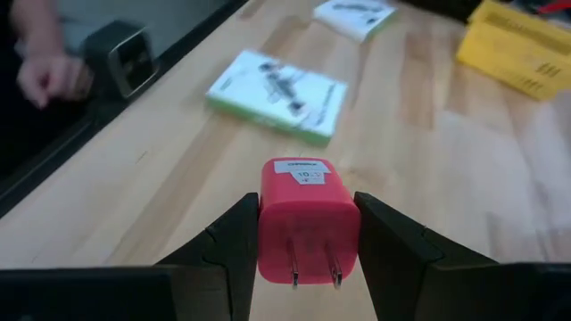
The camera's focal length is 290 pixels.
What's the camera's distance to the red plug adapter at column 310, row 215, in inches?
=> 3.5 inches
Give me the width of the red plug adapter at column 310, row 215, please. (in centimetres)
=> 3.2 centimetres
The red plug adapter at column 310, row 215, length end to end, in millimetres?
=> 47 millimetres
